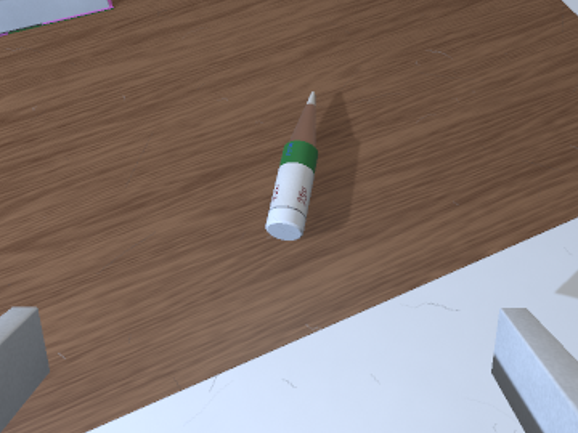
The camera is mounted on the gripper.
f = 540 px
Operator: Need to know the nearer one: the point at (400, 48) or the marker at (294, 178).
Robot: Of the point at (400, 48) and the marker at (294, 178), nearest the camera position is the marker at (294, 178).
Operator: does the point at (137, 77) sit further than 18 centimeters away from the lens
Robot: yes
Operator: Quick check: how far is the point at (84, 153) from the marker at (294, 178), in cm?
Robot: The direct distance between the point at (84, 153) and the marker at (294, 178) works out to 12.0 centimeters.
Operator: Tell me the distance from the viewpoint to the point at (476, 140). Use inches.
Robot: The camera sees the point at (476, 140) at a depth of 11.5 inches.
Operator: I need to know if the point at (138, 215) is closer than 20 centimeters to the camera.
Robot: no
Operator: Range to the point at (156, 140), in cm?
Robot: Measured from the camera, the point at (156, 140) is 29.8 centimeters away.
